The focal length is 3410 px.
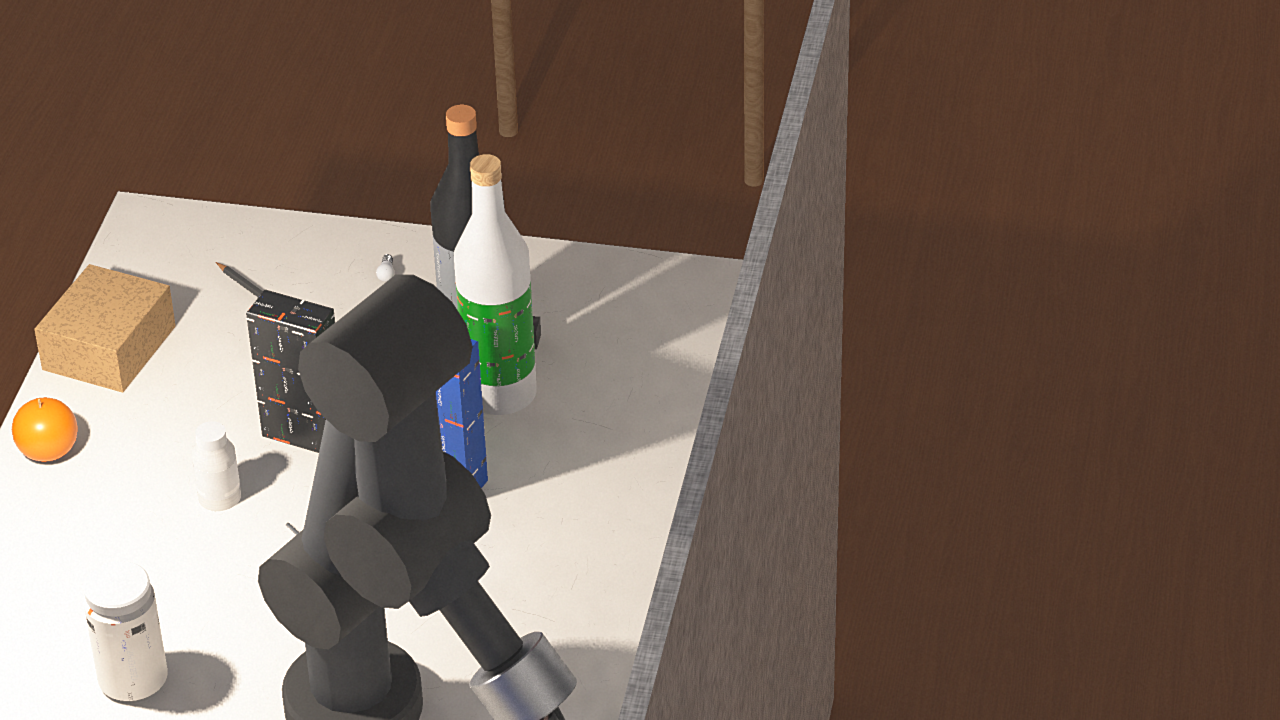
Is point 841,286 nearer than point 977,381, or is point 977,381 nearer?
point 841,286

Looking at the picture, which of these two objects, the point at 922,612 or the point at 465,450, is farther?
the point at 922,612

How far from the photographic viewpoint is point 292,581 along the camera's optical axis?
3.06 m

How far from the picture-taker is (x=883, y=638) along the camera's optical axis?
4.24 m

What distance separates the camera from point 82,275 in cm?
362.7

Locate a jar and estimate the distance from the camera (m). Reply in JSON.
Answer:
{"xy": [124, 631], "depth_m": 3.174}

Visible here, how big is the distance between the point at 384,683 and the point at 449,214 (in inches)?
21.20

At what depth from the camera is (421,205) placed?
490.0 centimetres

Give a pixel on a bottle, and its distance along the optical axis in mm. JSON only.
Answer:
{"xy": [496, 294], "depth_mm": 3427}

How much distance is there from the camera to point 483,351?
11.417ft

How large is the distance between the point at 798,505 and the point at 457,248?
1.470 feet

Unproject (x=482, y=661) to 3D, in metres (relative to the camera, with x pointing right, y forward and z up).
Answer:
(-0.138, 2.991, -0.265)

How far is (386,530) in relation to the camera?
2.92m

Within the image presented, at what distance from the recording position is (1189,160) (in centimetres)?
493.9

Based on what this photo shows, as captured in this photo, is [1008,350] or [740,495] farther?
[1008,350]

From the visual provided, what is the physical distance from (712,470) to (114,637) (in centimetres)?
65.9

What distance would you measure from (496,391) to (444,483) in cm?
57.8

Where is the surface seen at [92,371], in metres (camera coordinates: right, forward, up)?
(-0.573, 3.571, -0.012)

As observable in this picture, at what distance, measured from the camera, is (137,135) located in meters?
5.04
